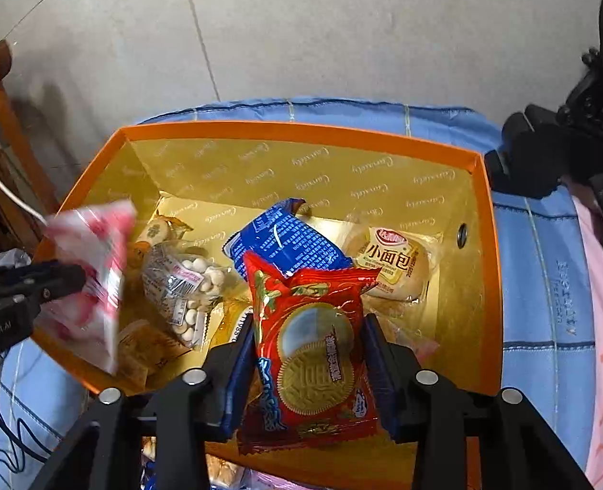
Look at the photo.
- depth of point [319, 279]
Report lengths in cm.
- 11.1 centimeters
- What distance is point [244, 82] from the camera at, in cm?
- 34.8 centimeters
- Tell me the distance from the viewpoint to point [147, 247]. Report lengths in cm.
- 26.8 centimeters
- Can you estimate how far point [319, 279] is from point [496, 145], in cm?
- 35.2 centimeters
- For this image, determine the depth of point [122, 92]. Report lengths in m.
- 0.371 meters
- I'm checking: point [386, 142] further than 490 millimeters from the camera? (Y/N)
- N
